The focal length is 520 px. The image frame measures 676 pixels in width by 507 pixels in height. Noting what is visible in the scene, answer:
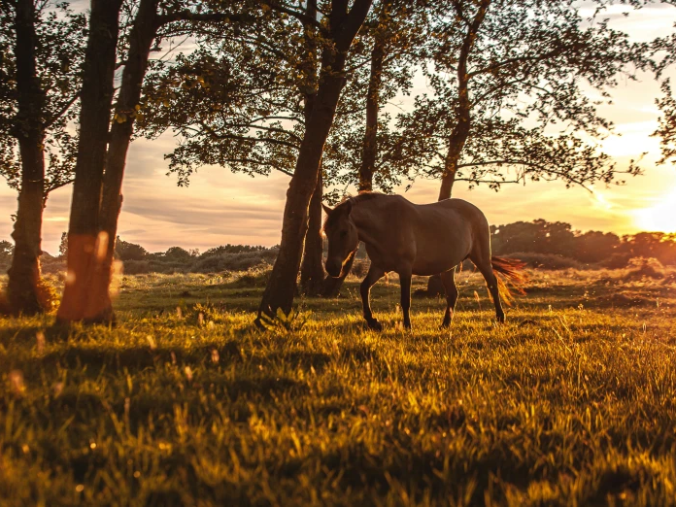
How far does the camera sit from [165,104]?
8574mm

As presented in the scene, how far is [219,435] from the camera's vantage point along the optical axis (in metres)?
3.17

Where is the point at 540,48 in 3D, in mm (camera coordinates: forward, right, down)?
(20786, 7928, -8051)

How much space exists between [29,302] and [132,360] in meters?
9.28

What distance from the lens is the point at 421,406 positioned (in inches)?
160

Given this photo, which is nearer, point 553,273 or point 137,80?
point 137,80

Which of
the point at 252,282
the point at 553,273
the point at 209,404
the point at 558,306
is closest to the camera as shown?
the point at 209,404

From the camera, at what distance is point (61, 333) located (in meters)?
6.38

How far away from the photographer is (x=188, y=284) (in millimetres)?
29686

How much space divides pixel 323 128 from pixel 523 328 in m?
5.54

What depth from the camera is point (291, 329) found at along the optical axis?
8.05m

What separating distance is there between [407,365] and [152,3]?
7.75m

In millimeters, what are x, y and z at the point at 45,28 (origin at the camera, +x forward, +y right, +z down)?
(14316, -8114, -6228)

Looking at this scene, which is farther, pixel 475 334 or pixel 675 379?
pixel 475 334

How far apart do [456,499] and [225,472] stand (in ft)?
3.94

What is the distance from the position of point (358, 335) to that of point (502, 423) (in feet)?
14.0

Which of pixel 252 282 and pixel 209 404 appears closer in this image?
pixel 209 404

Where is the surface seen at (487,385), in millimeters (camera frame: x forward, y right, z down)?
(4950, 1393, 1232)

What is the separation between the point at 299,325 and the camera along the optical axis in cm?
830

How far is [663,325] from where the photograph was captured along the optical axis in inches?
513

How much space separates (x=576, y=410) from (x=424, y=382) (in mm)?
1336

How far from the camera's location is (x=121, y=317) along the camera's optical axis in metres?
11.2

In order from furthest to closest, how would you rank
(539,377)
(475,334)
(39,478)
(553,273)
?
(553,273), (475,334), (539,377), (39,478)
